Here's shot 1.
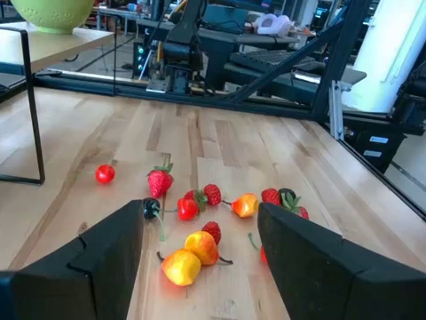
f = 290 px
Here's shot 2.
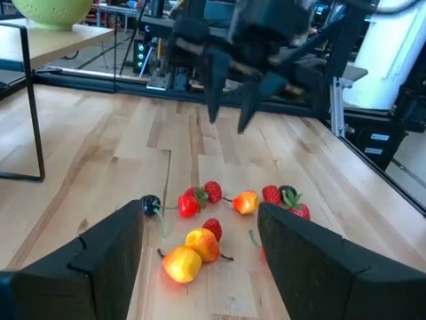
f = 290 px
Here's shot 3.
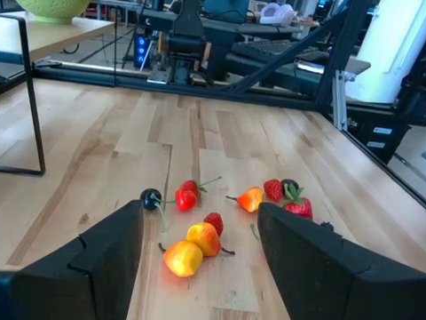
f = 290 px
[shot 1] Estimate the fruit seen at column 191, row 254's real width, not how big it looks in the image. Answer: 3.2 cm
